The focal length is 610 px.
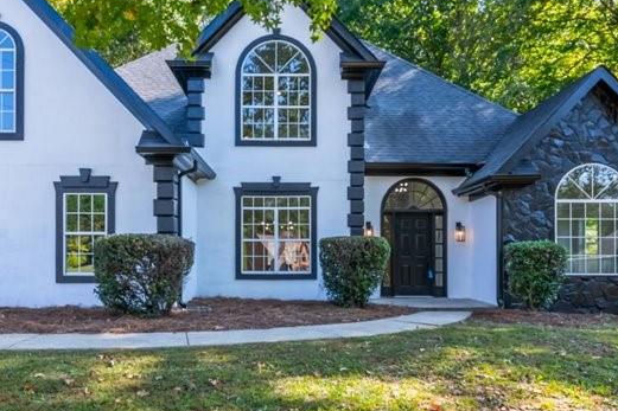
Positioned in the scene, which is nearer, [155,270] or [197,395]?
[197,395]

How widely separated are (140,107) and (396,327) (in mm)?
6391

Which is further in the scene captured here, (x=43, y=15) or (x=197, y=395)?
(x=43, y=15)

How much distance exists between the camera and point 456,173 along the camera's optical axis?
14.9m

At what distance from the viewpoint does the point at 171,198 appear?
11.8 meters

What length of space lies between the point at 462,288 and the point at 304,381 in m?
9.69

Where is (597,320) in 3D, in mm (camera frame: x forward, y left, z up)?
(11266, -5203, -2092)

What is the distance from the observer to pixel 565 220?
12992 mm

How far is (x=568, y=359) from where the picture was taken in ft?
23.6

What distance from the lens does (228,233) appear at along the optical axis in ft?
45.5

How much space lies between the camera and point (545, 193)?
12.9 m

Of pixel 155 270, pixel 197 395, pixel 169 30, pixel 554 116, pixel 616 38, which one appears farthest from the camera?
pixel 616 38

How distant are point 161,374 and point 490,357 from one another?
372 cm

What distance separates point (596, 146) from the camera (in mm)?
13007

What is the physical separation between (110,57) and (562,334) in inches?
1054

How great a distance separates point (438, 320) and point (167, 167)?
5.81 meters

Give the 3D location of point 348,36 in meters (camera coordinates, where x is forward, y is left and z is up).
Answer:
(13.57, -0.84, 3.72)

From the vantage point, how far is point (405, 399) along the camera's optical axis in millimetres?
5447

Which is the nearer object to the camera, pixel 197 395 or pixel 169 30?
pixel 197 395

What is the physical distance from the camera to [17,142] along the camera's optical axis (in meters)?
11.9

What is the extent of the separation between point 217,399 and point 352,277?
22.0ft

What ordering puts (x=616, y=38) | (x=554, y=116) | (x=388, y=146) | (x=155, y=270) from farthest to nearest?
1. (x=616, y=38)
2. (x=388, y=146)
3. (x=554, y=116)
4. (x=155, y=270)

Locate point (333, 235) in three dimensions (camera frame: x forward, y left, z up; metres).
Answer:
(13.75, -0.54, -0.67)
